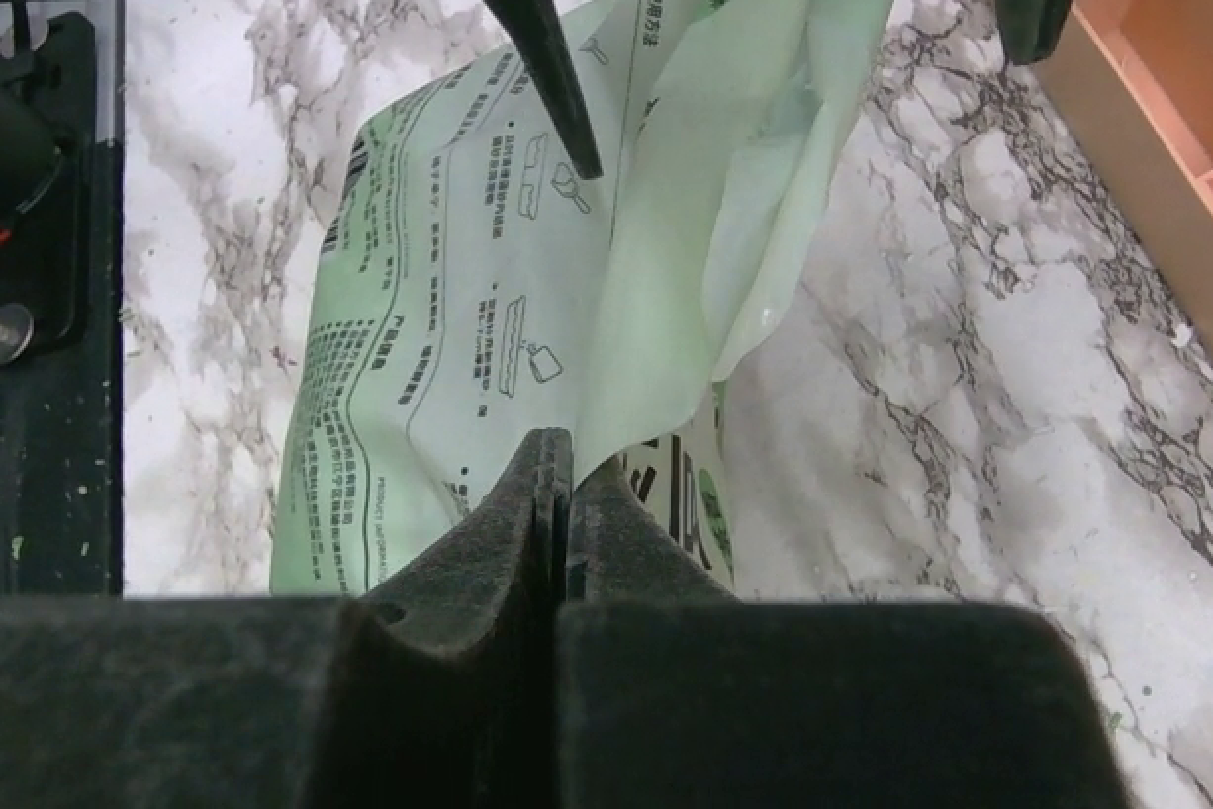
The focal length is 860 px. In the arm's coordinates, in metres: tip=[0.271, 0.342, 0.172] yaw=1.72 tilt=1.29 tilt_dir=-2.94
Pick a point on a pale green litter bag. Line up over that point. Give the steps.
Pale green litter bag: at (547, 301)
Spot straight below the gripper: (680, 580)
Gap right in the image ≈ -0.015 m
Gap up in the image ≈ 0.048 m
Image right, in the arm's axes = (cos(yaw), sin(yaw)) = (cos(1.72), sin(1.72)) = (-0.149, 0.989)
Image up, in the arm's axes = (-sin(yaw), cos(yaw)) = (-0.989, -0.149)
Move = gap right × image right + gap up × image up = -0.015 × (-0.149, 0.989) + 0.048 × (-0.989, -0.149) = (-0.045, -0.022) m
New position = tip + move = (0.271, 0.342) + (-0.045, -0.022) = (0.226, 0.320) m
Distance to move = √((-0.045)² + (-0.022)²) = 0.050 m
Already lined up (within 0.02 m)? 0.050 ≥ 0.02, so no
